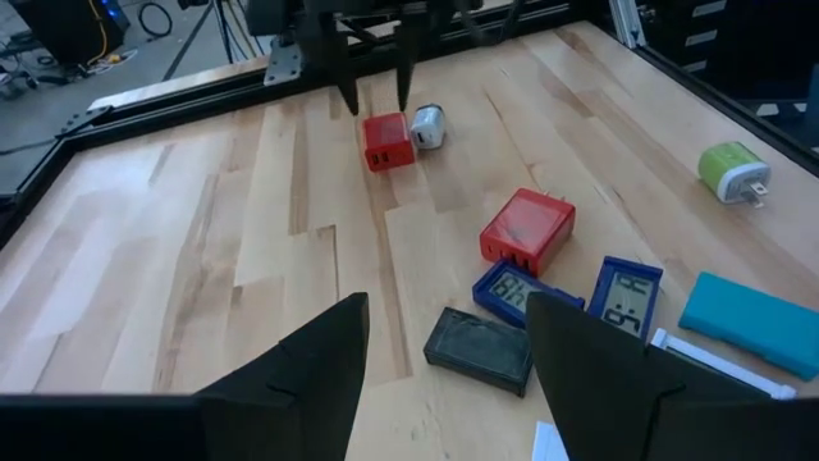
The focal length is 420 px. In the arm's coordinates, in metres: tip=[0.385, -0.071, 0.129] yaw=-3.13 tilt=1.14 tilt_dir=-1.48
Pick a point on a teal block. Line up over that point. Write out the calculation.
Teal block: pixel (751, 319)
Going straight down, the gripper lands: below the image
Error right in the image ≈ 0.154 m
Error up in the image ≈ 0.062 m
Image right, in the arm's axes = (cos(yaw), sin(yaw)) = (cos(-3.13), sin(-3.13)) = (-1.000, -0.012)
Image up, in the arm's axes = (-sin(yaw), cos(yaw)) = (0.012, -1.000)
Move = error right · image right + error up · image up = 0.154 · (-1.000, -0.012) + 0.062 · (0.012, -1.000) = (-0.153, -0.064) m
Goal = tip + move = (0.385, -0.071) + (-0.153, -0.064) = (0.232, -0.135) m
Distance to move = √((-0.153)² + (-0.064)²) = 0.166 m
Lined up already (within 0.02 m)? 0.166 ≥ 0.02, so no
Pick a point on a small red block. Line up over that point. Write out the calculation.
Small red block: pixel (388, 141)
Going straight down, the gripper lands: below the image
Error right in the image ≈ -0.056 m
Error up in the image ≈ 0.276 m
Image right, in the arm's axes = (cos(yaw), sin(yaw)) = (cos(-3.13), sin(-3.13)) = (-1.000, -0.012)
Image up, in the arm's axes = (-sin(yaw), cos(yaw)) = (0.012, -1.000)
Move = error right · image right + error up · image up = -0.056 · (-1.000, -0.012) + 0.276 · (0.012, -1.000) = (0.059, -0.275) m
Goal = tip + move = (0.385, -0.071) + (0.059, -0.275) = (0.444, -0.346) m
Distance to move = √(0.059² + (-0.275)²) = 0.281 m
Lined up already (within 0.02 m)? 0.281 ≥ 0.02, so no
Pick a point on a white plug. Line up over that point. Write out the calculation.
White plug: pixel (429, 124)
Going straight down, the gripper lands: below the image
Error right in the image ≈ -0.016 m
Error up in the image ≈ 0.291 m
Image right, in the arm's axes = (cos(yaw), sin(yaw)) = (cos(-3.13), sin(-3.13)) = (-1.000, -0.012)
Image up, in the arm's axes = (-sin(yaw), cos(yaw)) = (0.012, -1.000)
Move = error right · image right + error up · image up = -0.016 · (-1.000, -0.012) + 0.291 · (0.012, -1.000) = (0.019, -0.291) m
Goal = tip + move = (0.385, -0.071) + (0.019, -0.291) = (0.404, -0.362) m
Distance to move = √(0.019² + (-0.291)²) = 0.292 m
Lined up already (within 0.02 m)? 0.292 ≥ 0.02, so no
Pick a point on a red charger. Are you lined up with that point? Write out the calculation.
Red charger: pixel (527, 229)
Going straight down, the gripper lands: below the image
Error right in the image ≈ 0.048 m
Error up in the image ≈ 0.138 m
Image right, in the arm's axes = (cos(yaw), sin(yaw)) = (cos(-3.13), sin(-3.13)) = (-1.000, -0.012)
Image up, in the arm's axes = (-sin(yaw), cos(yaw)) = (0.012, -1.000)
Move = error right · image right + error up · image up = 0.048 · (-1.000, -0.012) + 0.138 · (0.012, -1.000) = (-0.046, -0.139) m
Goal = tip + move = (0.385, -0.071) + (-0.046, -0.139) = (0.339, -0.210) m
Distance to move = √((-0.046)² + (-0.139)²) = 0.146 m
Lined up (within 0.02 m)? 0.146 ≥ 0.02, so no
